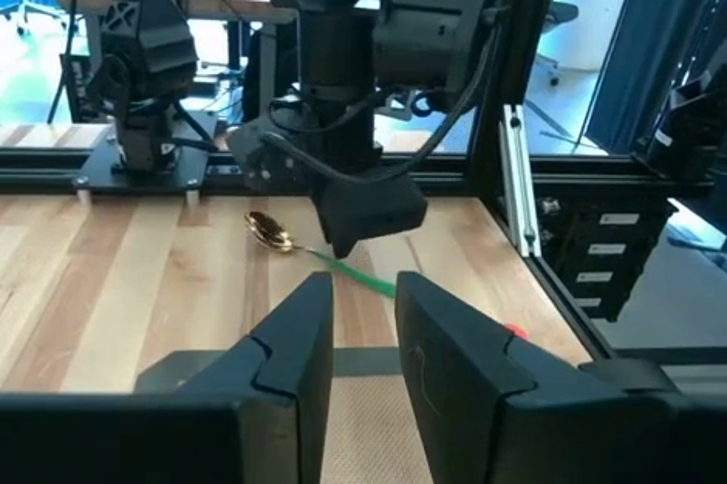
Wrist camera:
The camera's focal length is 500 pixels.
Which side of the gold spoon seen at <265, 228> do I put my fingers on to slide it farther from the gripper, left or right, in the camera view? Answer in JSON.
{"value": "right"}

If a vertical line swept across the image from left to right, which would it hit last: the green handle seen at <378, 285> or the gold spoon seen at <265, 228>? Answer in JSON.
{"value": "the green handle"}

